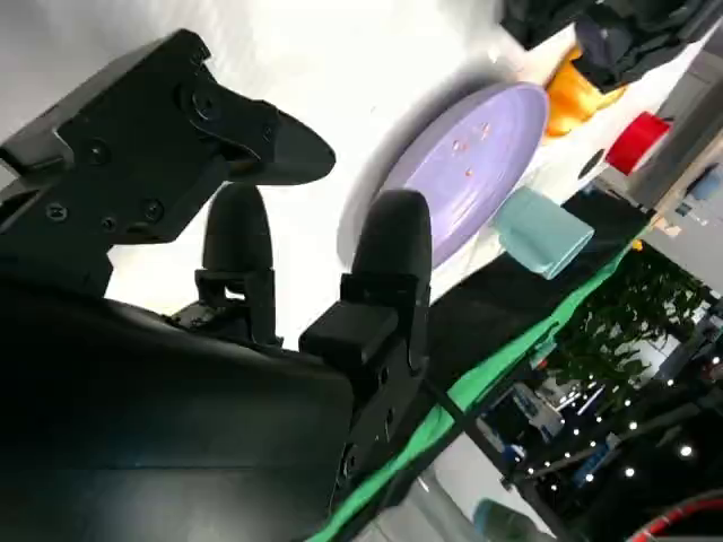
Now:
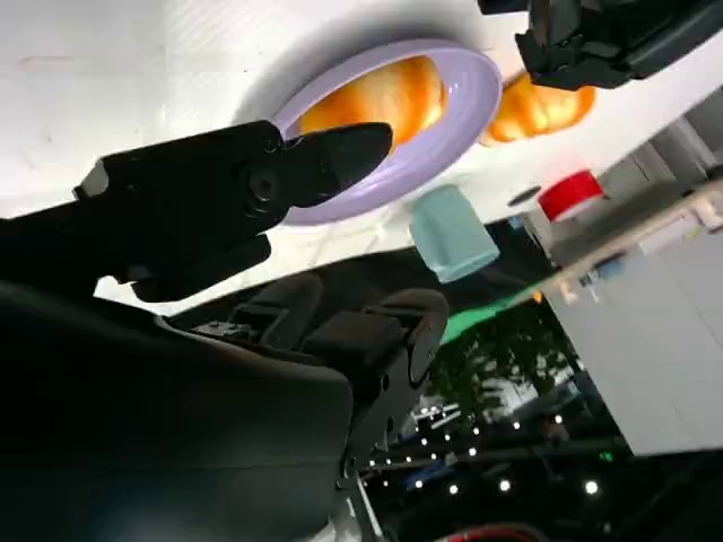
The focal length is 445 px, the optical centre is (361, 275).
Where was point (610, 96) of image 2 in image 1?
hidden
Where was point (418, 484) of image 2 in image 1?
[589, 478]
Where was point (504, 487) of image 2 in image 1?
[686, 452]
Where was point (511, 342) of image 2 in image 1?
[627, 299]
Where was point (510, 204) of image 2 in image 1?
[580, 177]
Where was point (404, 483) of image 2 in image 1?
[574, 481]
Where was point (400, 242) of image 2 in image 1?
[492, 254]
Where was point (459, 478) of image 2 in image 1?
[629, 458]
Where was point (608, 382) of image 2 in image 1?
out of view
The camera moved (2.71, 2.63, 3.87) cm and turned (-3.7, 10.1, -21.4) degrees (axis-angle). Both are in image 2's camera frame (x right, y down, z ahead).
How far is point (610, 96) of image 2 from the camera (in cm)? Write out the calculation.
Same point in image 1: hidden, so can't triangulate
Depth ≈ 45.8 cm
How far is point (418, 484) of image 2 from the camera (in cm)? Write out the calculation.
Same point in image 1: (589, 478)
Lens distortion: small
Corrected for the turn = (589, 478) rotated by (3.7, -10.1, 21.4) degrees = (419, 484)
Disparity in x = 419 - 418 = 1 px, too small to triangulate
Depth ≈ 545.6 cm
